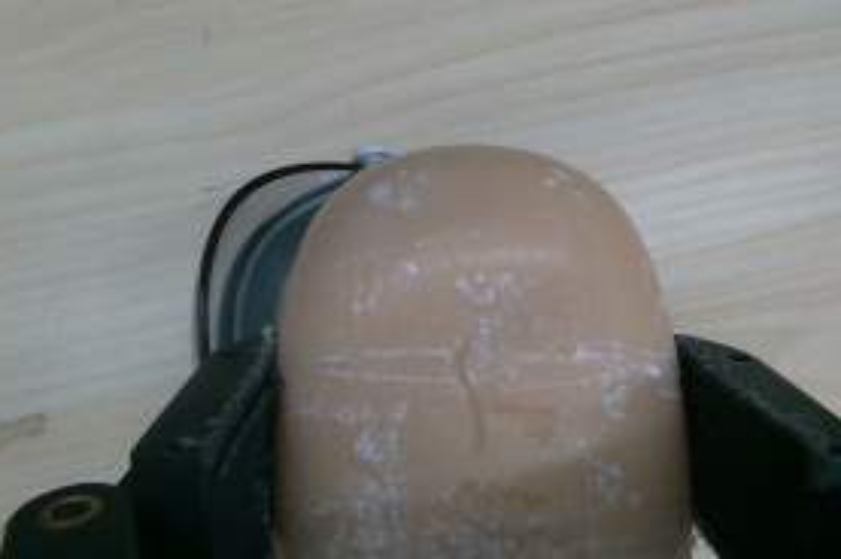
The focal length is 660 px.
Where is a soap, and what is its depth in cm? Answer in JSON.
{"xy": [484, 508], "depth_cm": 7.6}
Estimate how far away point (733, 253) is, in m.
0.194
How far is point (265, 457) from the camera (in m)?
0.085
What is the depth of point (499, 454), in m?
0.077
